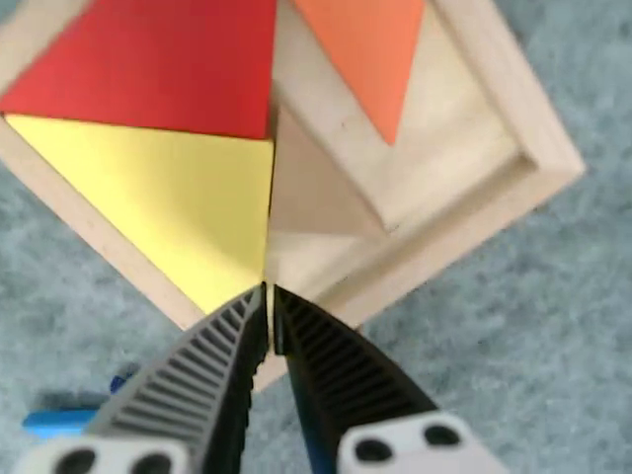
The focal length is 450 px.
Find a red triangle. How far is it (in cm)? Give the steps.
Position in the image: (159, 59)
Edges: (45, 53), (269, 69)
Size in the image = √((269 - 45)² + (69 - 53)²) = 225 px
Real size ≈ 5.1 cm
Distance from the camera = focal length × real size / size in the image = 450 × 5.1 / 225 = 10.2 cm
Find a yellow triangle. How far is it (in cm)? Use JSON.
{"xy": [178, 197], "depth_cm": 11.7}
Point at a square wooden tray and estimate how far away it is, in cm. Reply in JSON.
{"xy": [513, 128], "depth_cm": 11.1}
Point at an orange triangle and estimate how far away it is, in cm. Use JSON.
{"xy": [370, 48], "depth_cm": 10.0}
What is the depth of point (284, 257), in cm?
13.0
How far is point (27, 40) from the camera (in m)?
0.100
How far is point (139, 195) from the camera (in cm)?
11.7
